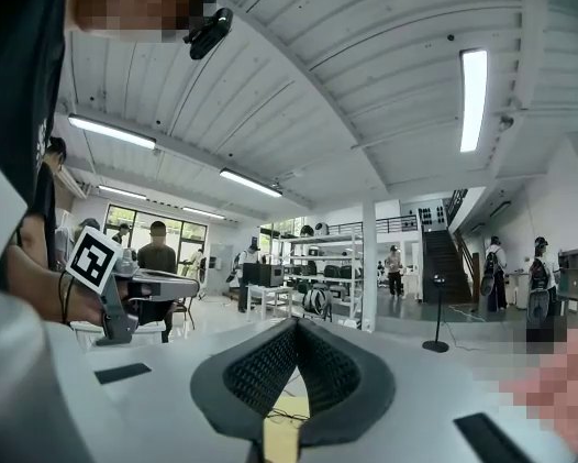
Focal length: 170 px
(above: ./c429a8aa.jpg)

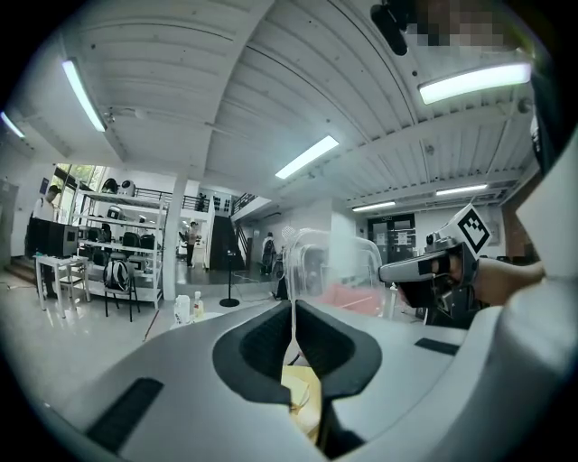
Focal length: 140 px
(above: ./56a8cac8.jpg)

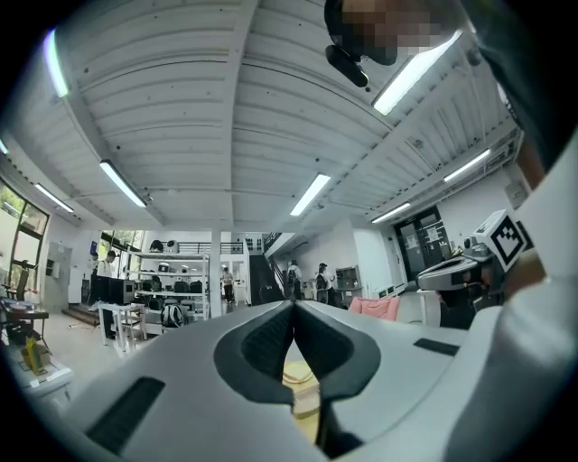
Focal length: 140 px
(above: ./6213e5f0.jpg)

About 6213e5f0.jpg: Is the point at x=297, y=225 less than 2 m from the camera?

Nope

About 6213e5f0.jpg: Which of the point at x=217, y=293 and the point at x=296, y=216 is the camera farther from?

The point at x=296, y=216

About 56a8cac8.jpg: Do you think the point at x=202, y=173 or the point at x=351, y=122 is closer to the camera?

The point at x=351, y=122

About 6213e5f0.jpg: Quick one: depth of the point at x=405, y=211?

3.93 m

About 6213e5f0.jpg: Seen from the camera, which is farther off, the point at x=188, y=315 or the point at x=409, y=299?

The point at x=409, y=299

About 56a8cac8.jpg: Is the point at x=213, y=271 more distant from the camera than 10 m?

Nope

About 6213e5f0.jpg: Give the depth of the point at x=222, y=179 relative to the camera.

2.14 m

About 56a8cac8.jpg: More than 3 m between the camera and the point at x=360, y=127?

Nope

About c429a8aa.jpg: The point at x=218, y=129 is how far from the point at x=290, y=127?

0.98 m

